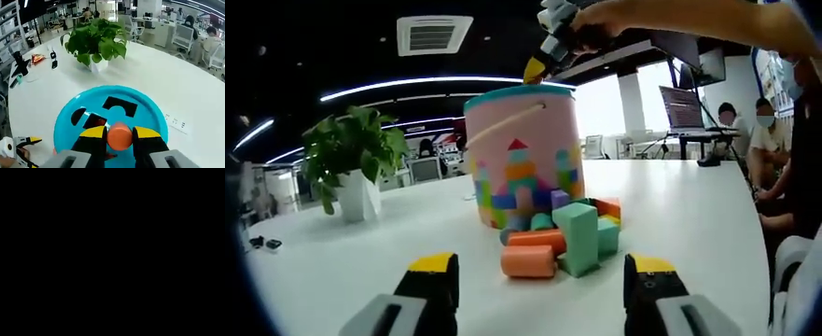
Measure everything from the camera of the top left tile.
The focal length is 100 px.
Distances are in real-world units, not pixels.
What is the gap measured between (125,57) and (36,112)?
66.0 cm

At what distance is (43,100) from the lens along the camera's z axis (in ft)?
1.47

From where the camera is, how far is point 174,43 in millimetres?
2067

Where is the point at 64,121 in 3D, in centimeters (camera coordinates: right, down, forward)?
(-9.0, 7.0, 16.8)

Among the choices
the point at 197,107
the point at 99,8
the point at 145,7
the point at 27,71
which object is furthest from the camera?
the point at 99,8

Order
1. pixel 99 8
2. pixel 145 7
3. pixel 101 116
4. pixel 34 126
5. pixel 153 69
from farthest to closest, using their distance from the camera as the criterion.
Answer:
pixel 99 8, pixel 145 7, pixel 153 69, pixel 34 126, pixel 101 116

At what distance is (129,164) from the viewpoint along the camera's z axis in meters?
0.12

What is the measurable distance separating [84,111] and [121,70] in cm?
44.5

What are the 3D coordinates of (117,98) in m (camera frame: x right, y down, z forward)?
(0.011, 0.030, 0.208)

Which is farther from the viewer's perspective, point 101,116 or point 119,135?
point 101,116

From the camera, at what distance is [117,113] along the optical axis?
18.4 cm

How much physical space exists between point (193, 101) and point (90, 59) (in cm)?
55.4

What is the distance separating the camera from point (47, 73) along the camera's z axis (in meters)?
0.63

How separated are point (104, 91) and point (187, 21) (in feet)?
9.04

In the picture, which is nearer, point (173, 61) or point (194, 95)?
point (194, 95)

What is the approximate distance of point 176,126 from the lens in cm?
32.5

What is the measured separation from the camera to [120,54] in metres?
0.47

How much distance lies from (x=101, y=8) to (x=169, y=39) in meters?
4.51

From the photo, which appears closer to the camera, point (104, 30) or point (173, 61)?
point (104, 30)

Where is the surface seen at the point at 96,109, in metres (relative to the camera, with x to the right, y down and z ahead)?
(-0.032, 0.049, 0.192)

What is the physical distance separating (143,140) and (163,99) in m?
0.41

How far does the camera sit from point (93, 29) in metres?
0.41

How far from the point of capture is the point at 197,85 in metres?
0.47
